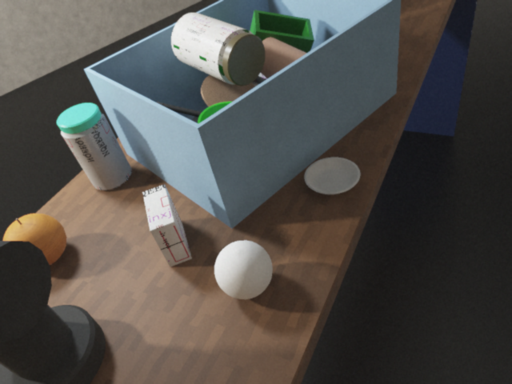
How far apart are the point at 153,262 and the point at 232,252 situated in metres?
0.152

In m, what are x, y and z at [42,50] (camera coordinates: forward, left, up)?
(3.553, 1.851, 1.228)

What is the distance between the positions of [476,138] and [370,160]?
166.7 centimetres

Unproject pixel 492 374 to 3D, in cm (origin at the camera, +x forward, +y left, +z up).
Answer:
(124.1, -71.4, -55.0)

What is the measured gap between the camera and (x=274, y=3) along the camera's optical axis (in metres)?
0.818

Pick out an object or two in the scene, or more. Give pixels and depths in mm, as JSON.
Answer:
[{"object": "bowl", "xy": [332, 175], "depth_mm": 604}]

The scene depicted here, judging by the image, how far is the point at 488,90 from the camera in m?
2.266

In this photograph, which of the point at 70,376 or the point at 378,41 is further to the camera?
the point at 378,41

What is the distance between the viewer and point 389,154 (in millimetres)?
626

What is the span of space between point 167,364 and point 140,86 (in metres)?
0.468

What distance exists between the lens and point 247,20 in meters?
0.812

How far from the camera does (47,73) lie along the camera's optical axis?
3.660m

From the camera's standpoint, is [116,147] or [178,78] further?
[178,78]

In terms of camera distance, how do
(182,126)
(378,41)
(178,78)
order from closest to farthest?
(182,126), (378,41), (178,78)

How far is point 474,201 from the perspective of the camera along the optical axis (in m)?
1.729

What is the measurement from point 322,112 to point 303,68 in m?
0.089

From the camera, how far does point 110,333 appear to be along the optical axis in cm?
48.5

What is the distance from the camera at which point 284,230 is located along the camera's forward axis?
551mm
